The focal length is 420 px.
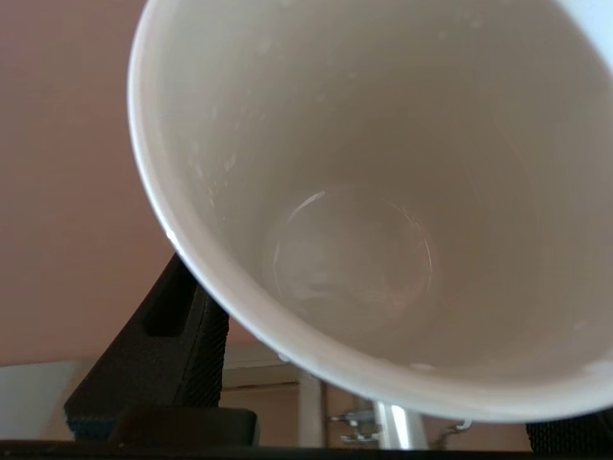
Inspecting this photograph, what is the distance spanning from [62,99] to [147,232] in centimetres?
12.7

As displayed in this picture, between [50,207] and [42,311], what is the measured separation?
0.133 m

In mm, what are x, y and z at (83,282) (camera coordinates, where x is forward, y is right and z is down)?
(418, -219, 51)

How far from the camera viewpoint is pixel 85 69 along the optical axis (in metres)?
0.303

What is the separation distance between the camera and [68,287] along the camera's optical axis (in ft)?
1.382

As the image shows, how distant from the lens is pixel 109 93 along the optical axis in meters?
0.313

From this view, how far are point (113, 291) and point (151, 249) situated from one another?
69 mm

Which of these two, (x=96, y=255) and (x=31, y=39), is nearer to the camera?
(x=31, y=39)

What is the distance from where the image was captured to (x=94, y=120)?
0.325 meters

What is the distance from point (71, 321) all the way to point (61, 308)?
0.78 inches

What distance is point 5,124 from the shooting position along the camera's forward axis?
0.324 metres

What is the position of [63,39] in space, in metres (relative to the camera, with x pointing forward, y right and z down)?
(0.291, -0.165, -0.130)

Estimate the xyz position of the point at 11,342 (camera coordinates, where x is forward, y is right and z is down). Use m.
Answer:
(0.455, -0.315, 0.120)

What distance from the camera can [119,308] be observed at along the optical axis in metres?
0.438

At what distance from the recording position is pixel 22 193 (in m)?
0.359

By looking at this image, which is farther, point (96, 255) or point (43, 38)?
point (96, 255)

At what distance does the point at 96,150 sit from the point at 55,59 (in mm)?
70

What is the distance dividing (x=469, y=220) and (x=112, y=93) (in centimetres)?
28.5

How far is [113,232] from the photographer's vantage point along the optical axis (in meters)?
0.387

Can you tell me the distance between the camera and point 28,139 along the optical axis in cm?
33.2

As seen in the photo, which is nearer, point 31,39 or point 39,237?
point 31,39
